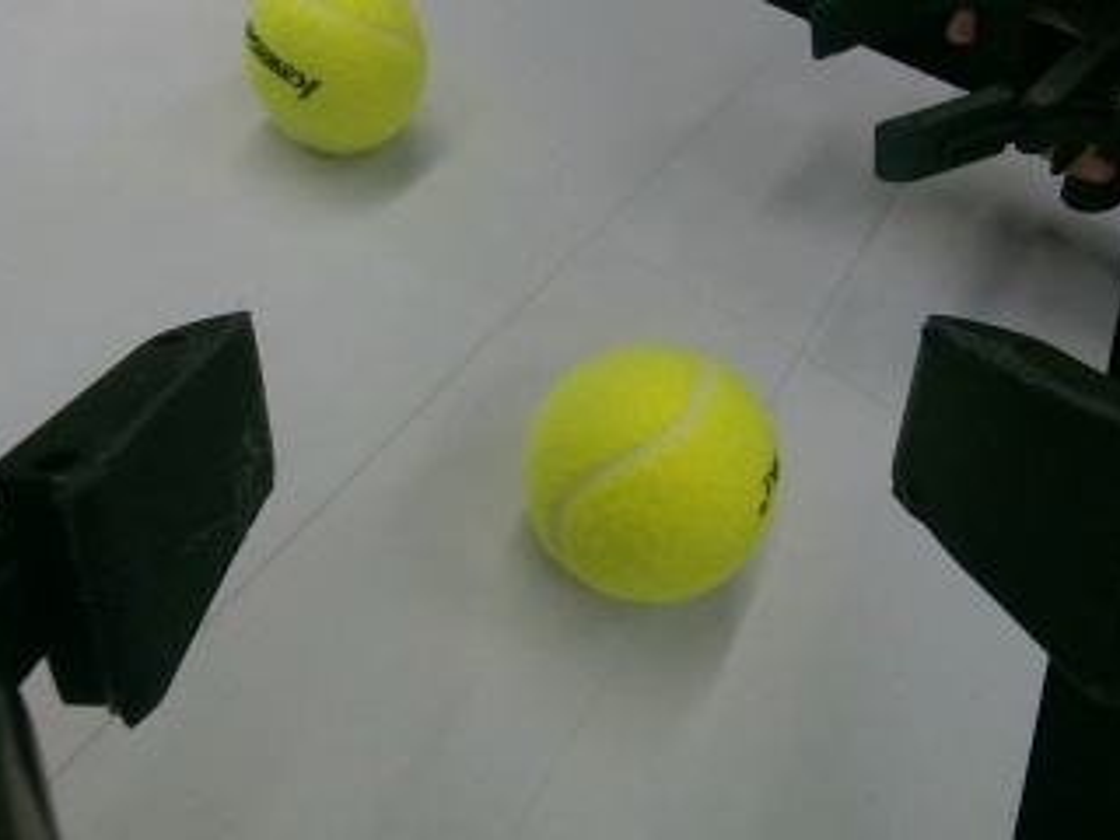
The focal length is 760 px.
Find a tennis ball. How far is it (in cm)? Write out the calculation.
Position in the image: (652, 446)
Edge pixels: (526, 474), (778, 474)
Size in pixels = 778 − 526 = 252 px
Physical size ≈ 6.2 cm
Distance from the camera = focal length × physical size / size in pixels = 760 × 6.2 / 252 = 18.7 cm
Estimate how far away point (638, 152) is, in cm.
33.9
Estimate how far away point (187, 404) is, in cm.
8.0
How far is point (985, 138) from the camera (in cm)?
24.8
